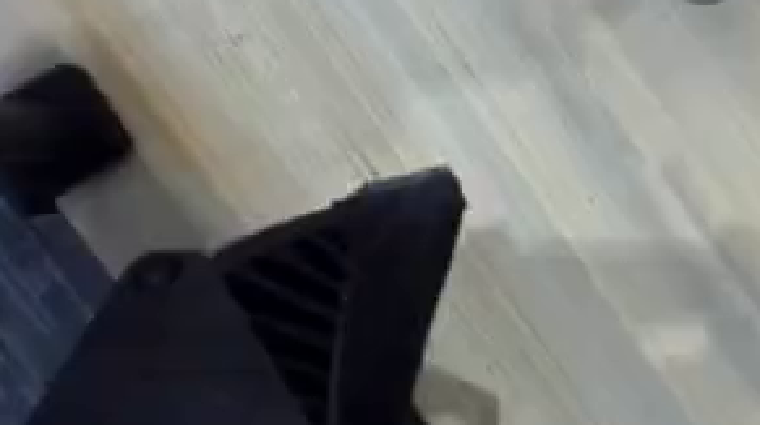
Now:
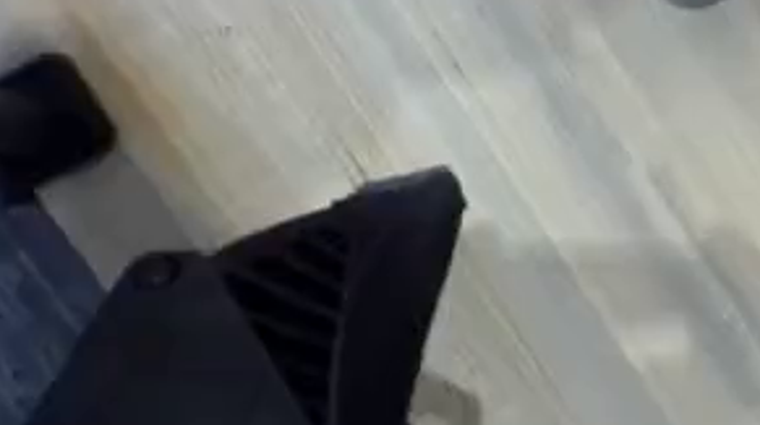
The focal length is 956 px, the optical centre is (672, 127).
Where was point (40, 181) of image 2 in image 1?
[61, 190]
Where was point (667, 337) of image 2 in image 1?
[683, 334]
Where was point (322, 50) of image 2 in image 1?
[333, 54]
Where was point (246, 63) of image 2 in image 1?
[258, 69]
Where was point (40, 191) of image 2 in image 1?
[60, 200]
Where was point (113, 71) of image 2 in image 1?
[127, 80]
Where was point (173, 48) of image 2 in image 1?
[186, 55]
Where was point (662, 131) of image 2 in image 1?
[673, 127]
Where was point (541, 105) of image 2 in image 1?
[552, 104]
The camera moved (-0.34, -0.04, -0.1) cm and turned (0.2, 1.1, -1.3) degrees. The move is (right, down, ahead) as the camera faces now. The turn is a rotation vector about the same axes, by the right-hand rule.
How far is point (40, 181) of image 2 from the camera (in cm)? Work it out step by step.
Same point in image 1: (61, 190)
Lens distortion: small
Without the rotation = (61, 190) rotated by (-0.2, -1.1, 1.3) degrees = (33, 180)
Shift in x = 33 - 40 = -7 px, too small to triangulate
Estimated depth ~ 39.4 cm
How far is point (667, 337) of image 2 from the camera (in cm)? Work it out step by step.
Same point in image 1: (683, 334)
Lens distortion: small
Without the rotation = (683, 334) rotated by (-0.2, -1.1, 1.3) degrees = (660, 337)
Shift in x = 660 - 667 = -7 px, too small to triangulate
Estimated depth ~ 46.0 cm
